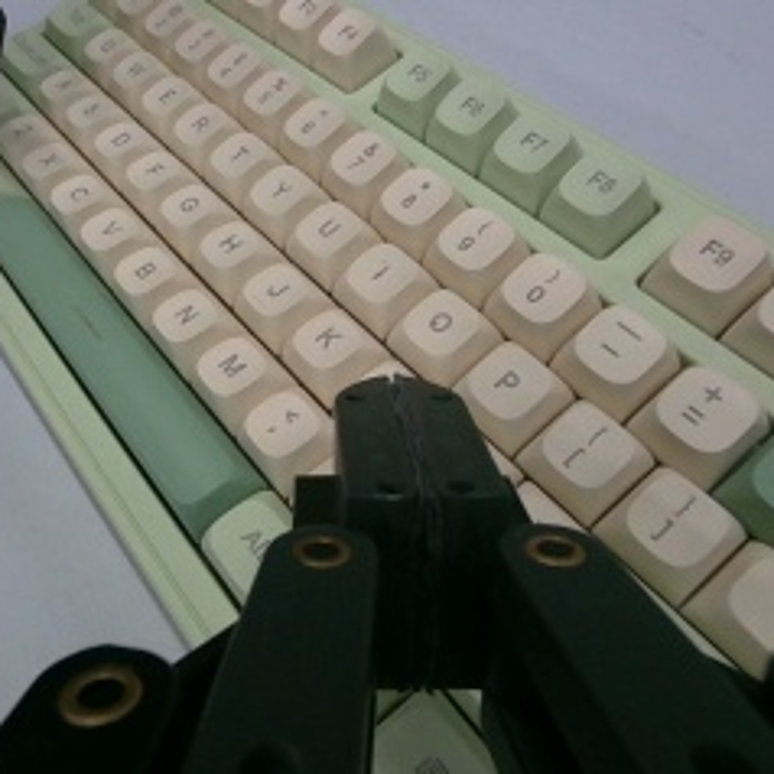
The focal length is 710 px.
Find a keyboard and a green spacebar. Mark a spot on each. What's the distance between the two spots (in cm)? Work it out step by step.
Keyboard: pixel (252, 209), depth ≈ 17.5 cm
Green spacebar: pixel (190, 460), depth ≈ 14.2 cm
Gap across the image ≈ 5.9 cm
Depth gap = 17.5 − 14.2 = 3.3 cm
Distance = √(gap across the image² + depth gap²) = √(5.9² + 3.3²) = 6.8 cm
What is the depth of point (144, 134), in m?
0.196
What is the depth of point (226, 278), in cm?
16.4
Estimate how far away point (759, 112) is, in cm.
20.4
